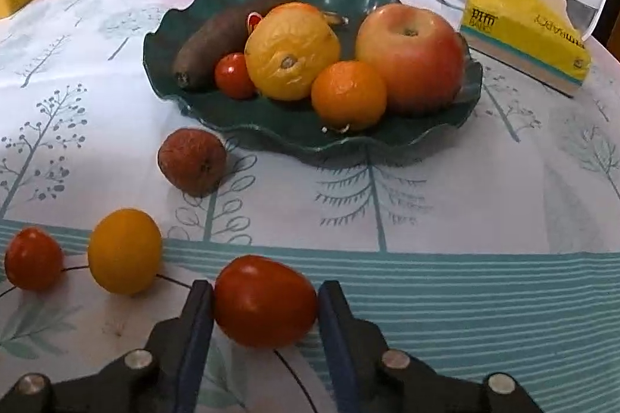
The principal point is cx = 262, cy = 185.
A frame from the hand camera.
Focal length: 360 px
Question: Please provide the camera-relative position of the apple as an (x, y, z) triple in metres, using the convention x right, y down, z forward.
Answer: [0.080, -0.082, 0.176]

